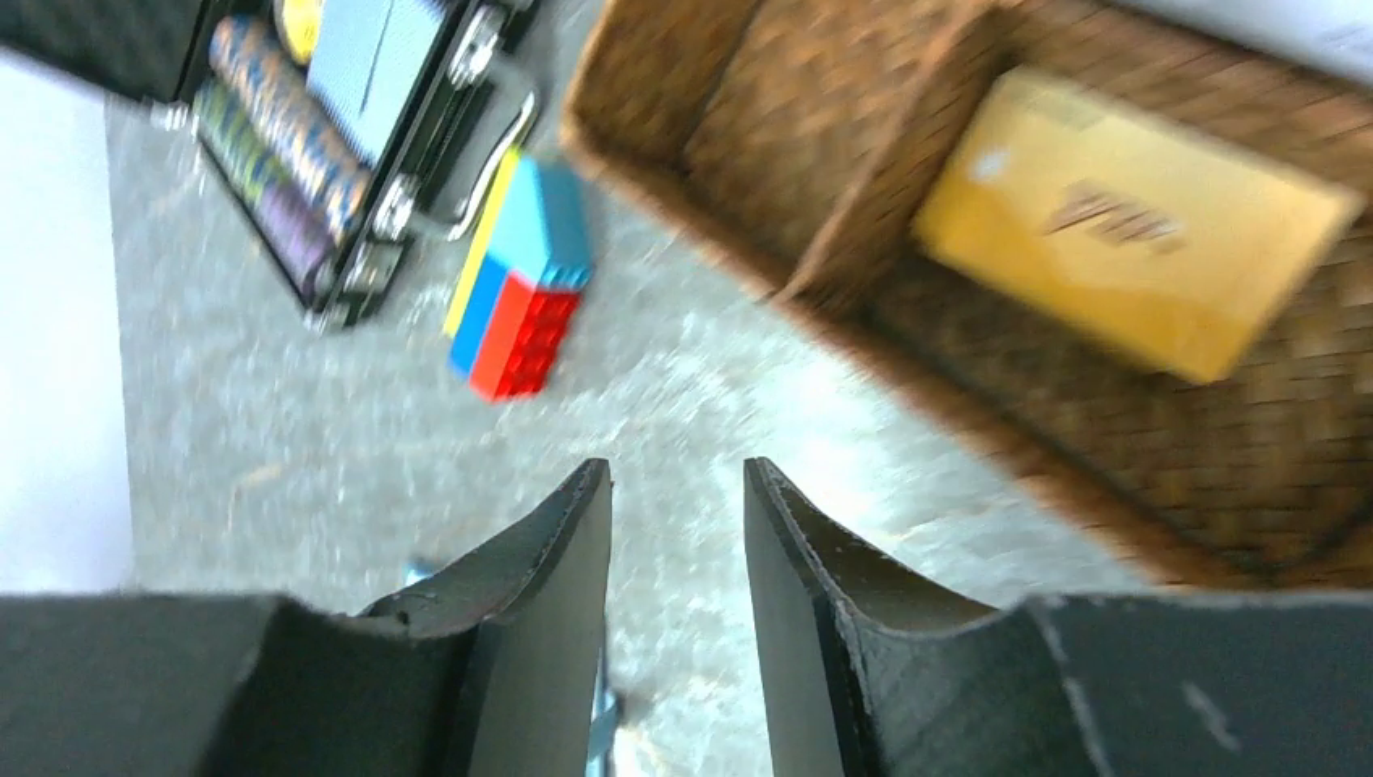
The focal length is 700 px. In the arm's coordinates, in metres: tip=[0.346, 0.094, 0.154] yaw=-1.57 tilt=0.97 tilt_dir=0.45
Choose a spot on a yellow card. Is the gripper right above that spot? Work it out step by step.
Yellow card: at (1134, 219)
Going straight down, the gripper lands at: (881, 418)
Error right in the picture ≈ 0.081 m
Error up in the picture ≈ 0.063 m
Picture right, in the arm's axes = (cos(yaw), sin(yaw)) = (cos(-1.57), sin(-1.57)) = (0.001, -1.000)
Picture up, in the arm's axes = (-sin(yaw), cos(yaw)) = (1.000, 0.001)
Move = error right × picture right + error up × picture up = 0.081 × (0.001, -1.000) + 0.063 × (1.000, 0.001) = (0.063, -0.081) m
New position = tip + move = (0.346, 0.094) + (0.063, -0.081) = (0.409, 0.013) m
Distance to move = √(0.063² + (-0.081)²) = 0.103 m
Lined up (within 0.02 m)? 0.103 ≥ 0.02, so no
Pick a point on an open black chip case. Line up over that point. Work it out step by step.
Open black chip case: at (324, 114)
Going straight down, the gripper lands at: (881, 418)
Error right in the picture ≈ -0.322 m
Error up in the picture ≈ 0.168 m
Picture right, in the arm's axes = (cos(yaw), sin(yaw)) = (cos(-1.57), sin(-1.57)) = (0.001, -1.000)
Picture up, in the arm's axes = (-sin(yaw), cos(yaw)) = (1.000, 0.001)
Move = error right × picture right + error up × picture up = -0.322 × (0.001, -1.000) + 0.168 × (1.000, 0.001) = (0.168, 0.322) m
New position = tip + move = (0.346, 0.094) + (0.168, 0.322) = (0.514, 0.416) m
Distance to move = √(0.168² + 0.322²) = 0.363 m
Lined up already (within 0.02 m)? 0.363 ≥ 0.02, so no
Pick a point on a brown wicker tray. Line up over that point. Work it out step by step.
Brown wicker tray: at (714, 122)
Going straight down, the gripper lands at: (881, 418)
Error right in the picture ≈ -0.070 m
Error up in the picture ≈ 0.124 m
Picture right, in the arm's axes = (cos(yaw), sin(yaw)) = (cos(-1.57), sin(-1.57)) = (0.001, -1.000)
Picture up, in the arm's axes = (-sin(yaw), cos(yaw)) = (1.000, 0.001)
Move = error right × picture right + error up × picture up = -0.070 × (0.001, -1.000) + 0.124 × (1.000, 0.001) = (0.124, 0.070) m
New position = tip + move = (0.346, 0.094) + (0.124, 0.070) = (0.470, 0.164) m
Distance to move = √(0.124² + 0.070²) = 0.142 m
Lined up already (within 0.02 m)? 0.142 ≥ 0.02, so no
